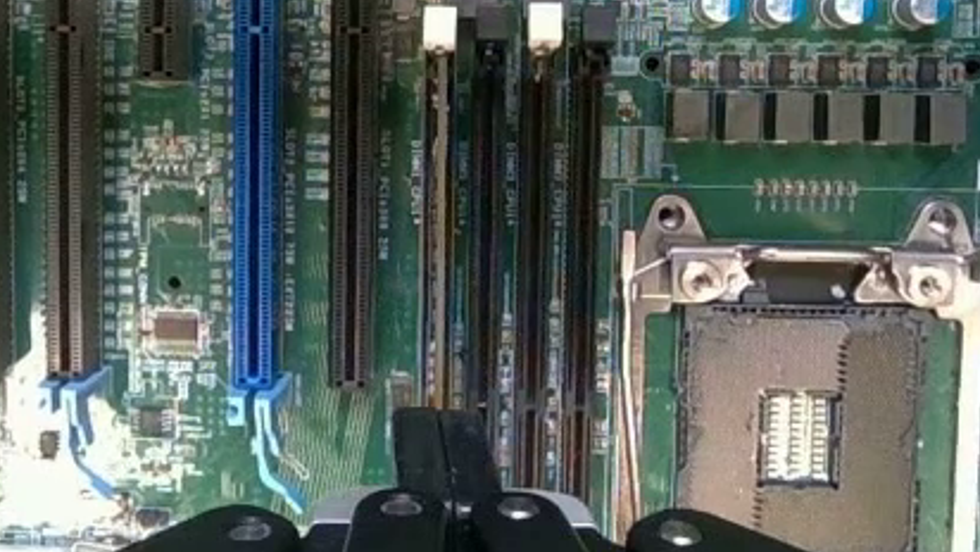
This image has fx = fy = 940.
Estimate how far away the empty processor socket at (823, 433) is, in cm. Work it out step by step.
Actual size ≈ 5.1 cm
Endpoints: (681, 427), (921, 438)
Apparent size = √((921 − 681)² + (438 − 427)²) = 240 px
Depth = focal length × actual size ÷ apparent size = 940 × 5.1 ÷ 240 = 20.0 cm
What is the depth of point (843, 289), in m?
0.197
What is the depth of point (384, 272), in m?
0.205
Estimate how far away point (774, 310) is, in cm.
19.7
